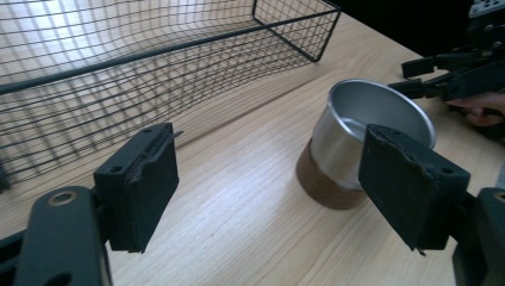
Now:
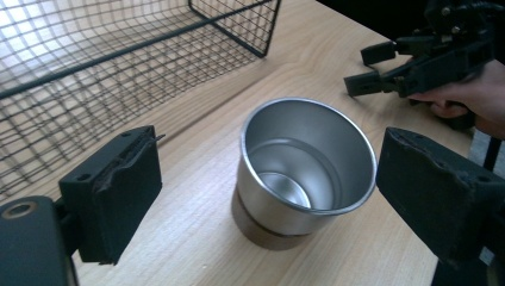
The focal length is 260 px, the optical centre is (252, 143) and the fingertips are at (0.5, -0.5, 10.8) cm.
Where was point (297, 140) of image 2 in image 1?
[357, 120]
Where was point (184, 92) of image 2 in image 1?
[245, 83]
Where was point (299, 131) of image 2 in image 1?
[361, 111]
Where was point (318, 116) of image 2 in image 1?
[381, 97]
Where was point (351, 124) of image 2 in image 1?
[410, 103]
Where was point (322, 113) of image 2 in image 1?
[384, 96]
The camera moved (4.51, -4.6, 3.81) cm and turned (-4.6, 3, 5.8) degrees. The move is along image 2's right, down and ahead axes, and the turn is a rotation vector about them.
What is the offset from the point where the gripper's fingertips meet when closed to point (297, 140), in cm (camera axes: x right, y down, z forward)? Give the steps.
Same point in image 1: (357, 120)
Lens distortion: small
Corrected for the turn = (357, 120) rotated by (4.6, -3, -5.8) degrees = (339, 90)
Disparity in y = 90 - 140 = -50 px
Pixels from centre = 90 - 143 = -53 px
Depth = (focal length * move down - pixels from centre * move ahead) / disparity = (260 * (-4.6) - (-53) * 3.81) / (-50) = (-1196 - (-201.93)) / (-50) = -994.07 / (-50) = 19.9 cm
Right of the camera = (x - centre x) * depth / focal length = (297 - 252) * 19.9 / 260 = 3.4 cm
Down from the camera = (y - centre y) * depth / focal length = (140 - 143) * 19.9 / 260 = -0.2 cm
From the fingertips = (right, down, depth) - fingertips = (3.4, -0.2, 19.9) - (0.5, -0.5, 10.8) = (2.9, 0.3, 9.1) cm
Would the fingertips close on that exact spot? no
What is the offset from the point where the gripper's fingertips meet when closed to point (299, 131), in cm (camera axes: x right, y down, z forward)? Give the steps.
Same point in image 1: (361, 111)
Lens distortion: small
Corrected for the turn = (361, 111) rotated by (4.6, -3, -5.8) degrees = (342, 80)
Disparity in y = 80 - 131 = -51 px
Pixels from centre = 80 - 143 = -63 px
Depth = (focal length * move down - pixels from centre * move ahead) / disparity = (260 * (-4.6) - (-63) * 3.81) / (-51) = (-1196 - (-240.03)) / (-51) = -955.97 / (-51) = 18.7 cm
Right of the camera = (x - centre x) * depth / focal length = (299 - 252) * 18.7 / 260 = 3.4 cm
Down from the camera = (y - centre y) * depth / focal length = (131 - 143) * 18.7 / 260 = -0.9 cm
From the fingertips = (right, down, depth) - fingertips = (3.4, -0.9, 18.7) - (0.5, -0.5, 10.8) = (2.9, -0.4, 7.9) cm
Would the fingertips close on that exact spot? no
